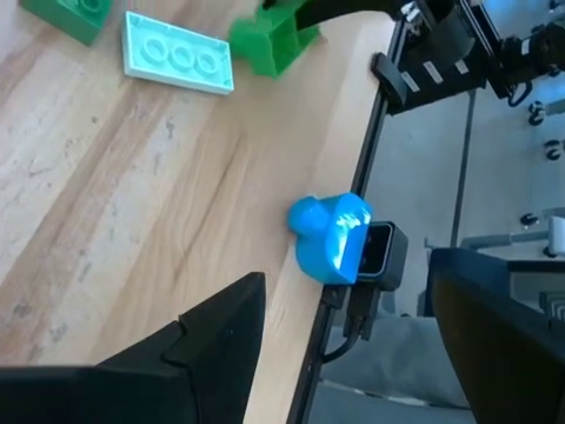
<question>pointing at the green brick @ x=78, y=17: required horizontal and vertical move</question>
<answer>Left by 122 mm, up by 83 mm.</answer>
<question>The green brick @ x=78, y=17: how far in front of the fingers, along the direction the hand points?</question>
<answer>104 mm.</answer>
